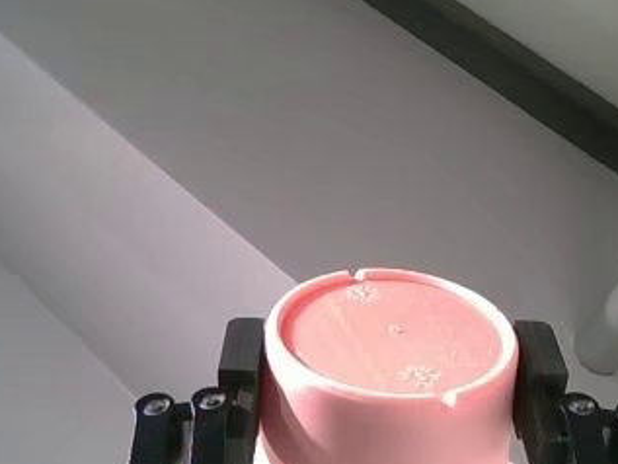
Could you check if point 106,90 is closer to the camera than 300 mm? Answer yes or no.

No

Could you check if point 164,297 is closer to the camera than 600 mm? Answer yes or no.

No

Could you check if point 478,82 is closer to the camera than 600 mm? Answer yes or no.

No

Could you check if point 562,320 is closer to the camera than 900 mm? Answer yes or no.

Yes

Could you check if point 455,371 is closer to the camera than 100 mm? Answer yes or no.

No

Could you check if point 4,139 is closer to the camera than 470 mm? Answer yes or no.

No

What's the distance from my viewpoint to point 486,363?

161 mm

